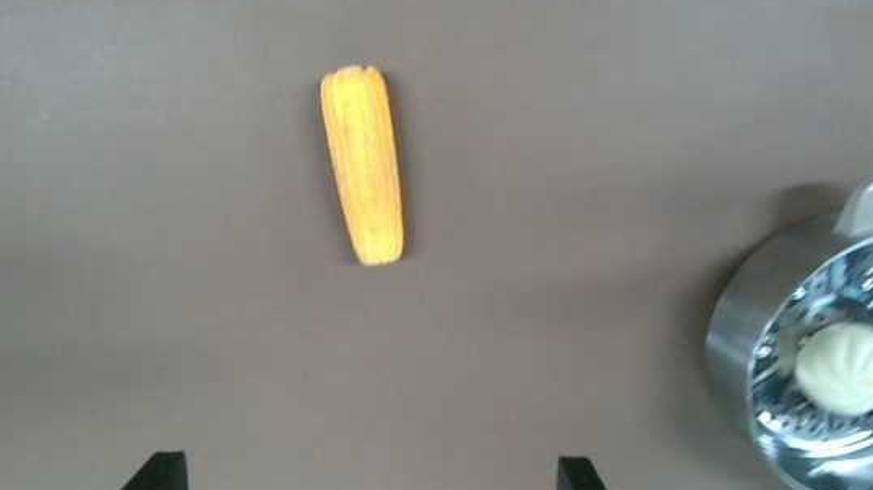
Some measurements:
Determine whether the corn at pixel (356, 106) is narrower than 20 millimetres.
no

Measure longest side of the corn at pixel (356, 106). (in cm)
Estimated 15.7 centimetres.

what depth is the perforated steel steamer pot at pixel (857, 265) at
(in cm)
Somewhere near 54.4 centimetres.

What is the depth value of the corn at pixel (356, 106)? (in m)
It's roughly 0.470 metres from the lens.

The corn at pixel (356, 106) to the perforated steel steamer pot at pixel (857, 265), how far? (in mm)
Close to 453 millimetres.

